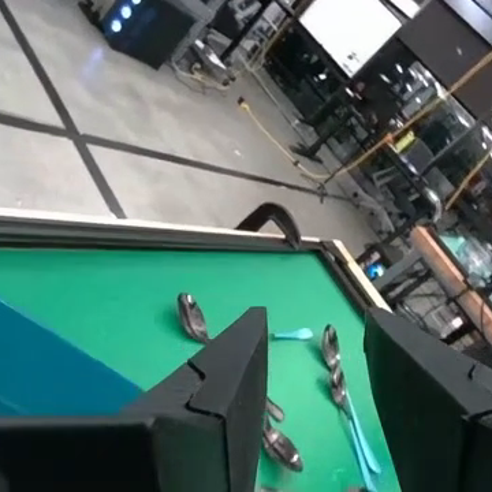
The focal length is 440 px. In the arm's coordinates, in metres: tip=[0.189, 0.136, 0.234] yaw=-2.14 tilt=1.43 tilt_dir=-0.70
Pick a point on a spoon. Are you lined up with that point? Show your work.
Spoon: pixel (192, 316)
Where the gripper would land if lowered straight down: below the image
Error right in the image ≈ 0.077 m
Error up in the image ≈ 0.267 m
Image right, in the arm's axes = (cos(yaw), sin(yaw)) = (cos(-2.14), sin(-2.14)) = (-0.539, -0.842)
Image up, in the arm's axes = (-sin(yaw), cos(yaw)) = (0.842, -0.539)
Move = error right × image right + error up × image up = 0.077 × (-0.539, -0.842) + 0.267 × (0.842, -0.539) = (0.183, -0.209) m
Target = tip + move = (0.189, 0.136) + (0.183, -0.209) = (0.372, -0.073) m
Length of the move = √(0.183² + (-0.209)²) = 0.278 m
Lined up (within 0.02 m)? 0.278 ≥ 0.02, so no
